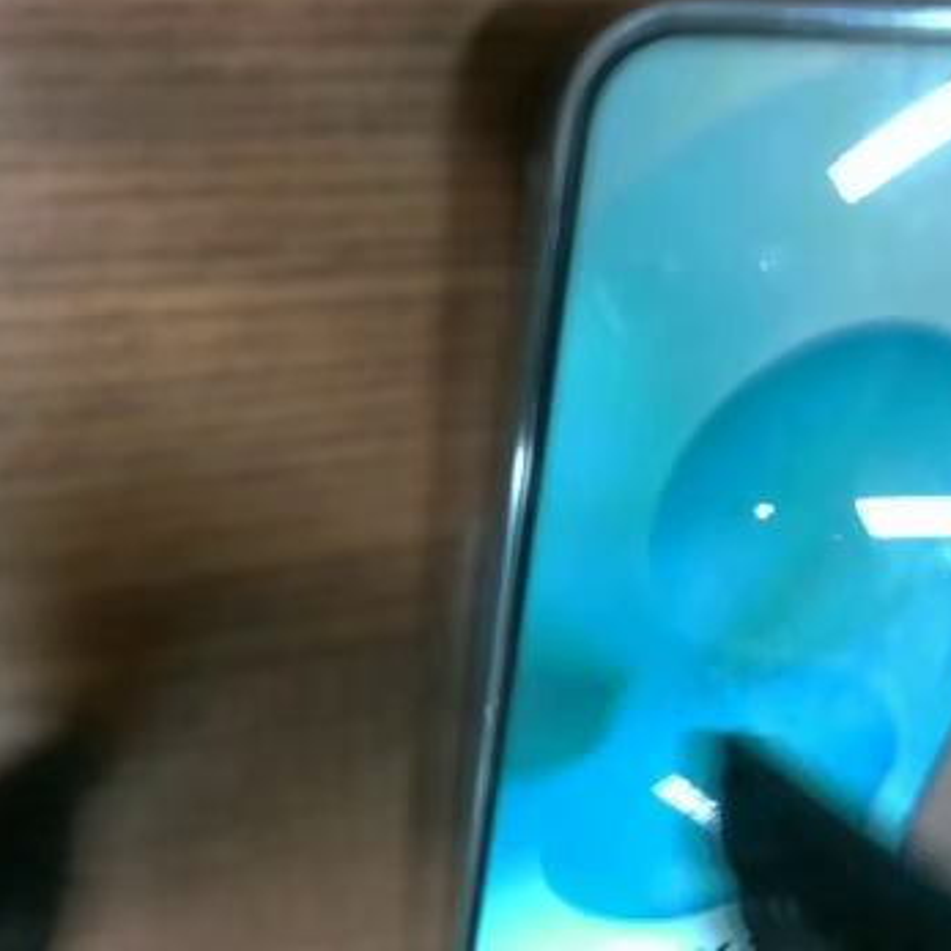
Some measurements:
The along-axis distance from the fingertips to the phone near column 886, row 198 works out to 1.2 cm.
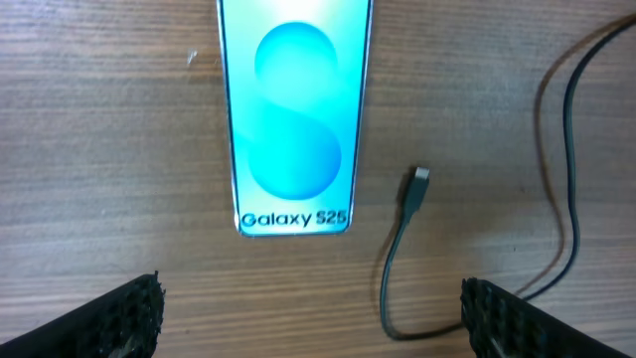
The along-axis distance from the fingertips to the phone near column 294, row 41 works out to 9.6 cm.
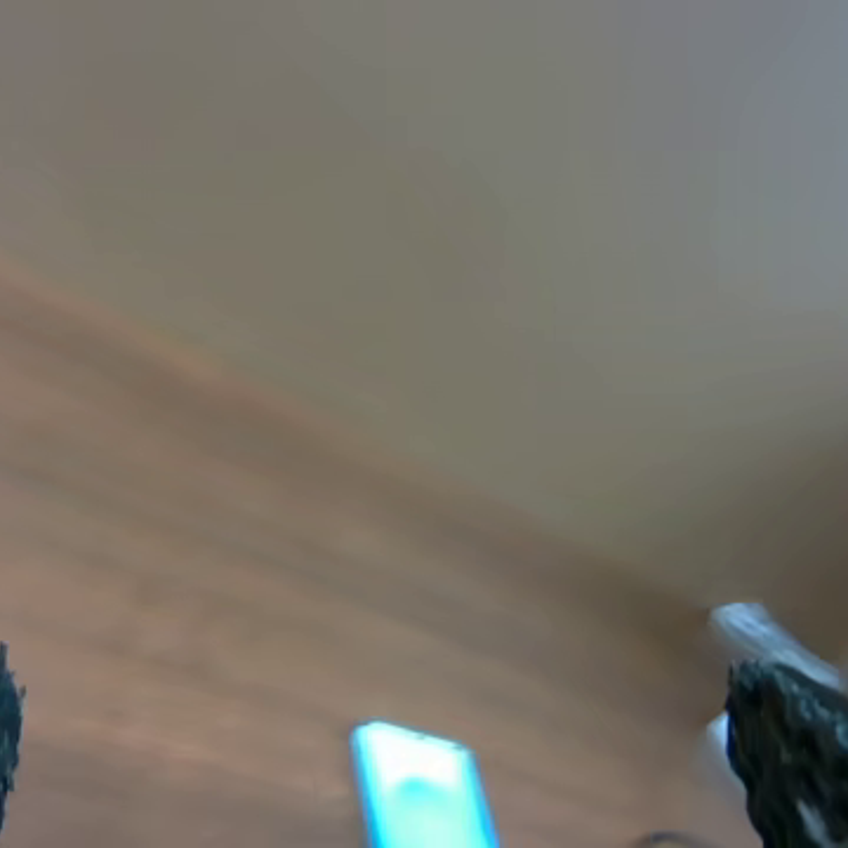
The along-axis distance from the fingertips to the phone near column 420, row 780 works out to 19.1 cm.
